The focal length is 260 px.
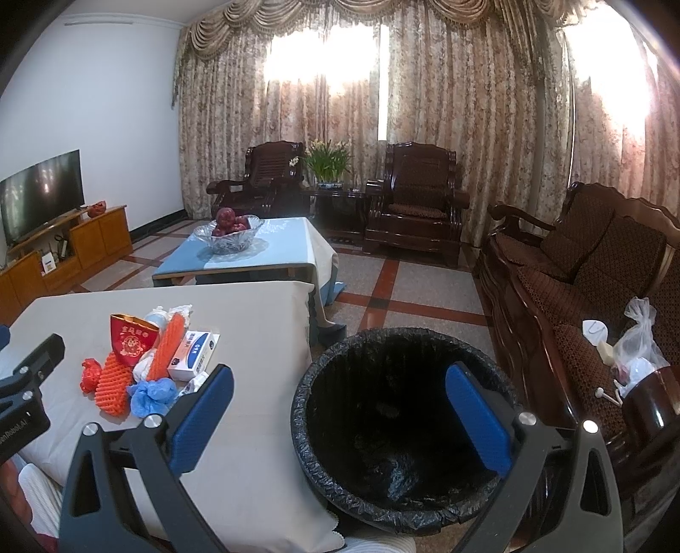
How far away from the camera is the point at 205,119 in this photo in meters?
2.780

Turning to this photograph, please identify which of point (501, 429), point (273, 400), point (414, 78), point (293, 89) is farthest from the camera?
point (293, 89)

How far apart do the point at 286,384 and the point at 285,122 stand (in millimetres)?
3110

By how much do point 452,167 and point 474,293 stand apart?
1.360 meters

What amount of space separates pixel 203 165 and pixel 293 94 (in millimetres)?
1710

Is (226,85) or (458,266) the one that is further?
(226,85)

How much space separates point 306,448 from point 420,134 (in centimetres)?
286.0

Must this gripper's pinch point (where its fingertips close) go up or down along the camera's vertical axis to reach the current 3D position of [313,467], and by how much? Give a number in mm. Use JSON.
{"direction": "down", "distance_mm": 164}

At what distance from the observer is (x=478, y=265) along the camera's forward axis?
1805mm

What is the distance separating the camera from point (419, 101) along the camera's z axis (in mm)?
2126

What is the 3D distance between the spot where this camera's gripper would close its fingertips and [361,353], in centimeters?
32.1

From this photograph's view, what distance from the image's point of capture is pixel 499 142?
80.90 inches

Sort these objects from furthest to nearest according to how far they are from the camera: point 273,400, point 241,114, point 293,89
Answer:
point 241,114 > point 293,89 > point 273,400

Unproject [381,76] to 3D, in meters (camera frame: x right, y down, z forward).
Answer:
(0.433, -2.298, 2.094)

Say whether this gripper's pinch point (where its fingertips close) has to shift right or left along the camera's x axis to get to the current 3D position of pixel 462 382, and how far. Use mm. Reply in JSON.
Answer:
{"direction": "right", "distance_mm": 50}

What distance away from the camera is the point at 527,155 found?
1.993 meters

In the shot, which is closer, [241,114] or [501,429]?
[501,429]

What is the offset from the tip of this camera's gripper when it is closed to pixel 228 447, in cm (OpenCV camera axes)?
(-15.4, 17.6, 15.5)

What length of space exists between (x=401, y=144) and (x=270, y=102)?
5.470 feet

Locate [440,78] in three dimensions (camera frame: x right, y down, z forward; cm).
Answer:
(104.8, -222.1, 190.8)

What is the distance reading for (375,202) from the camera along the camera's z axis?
211.1 centimetres

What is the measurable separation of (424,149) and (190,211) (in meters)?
3.526

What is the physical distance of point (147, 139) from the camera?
247.0 centimetres

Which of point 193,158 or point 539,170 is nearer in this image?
point 539,170

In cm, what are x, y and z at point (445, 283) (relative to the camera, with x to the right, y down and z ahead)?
(75.7, -4.7, 179.3)

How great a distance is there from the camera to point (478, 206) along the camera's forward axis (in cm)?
243.8

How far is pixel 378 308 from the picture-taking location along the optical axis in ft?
4.984
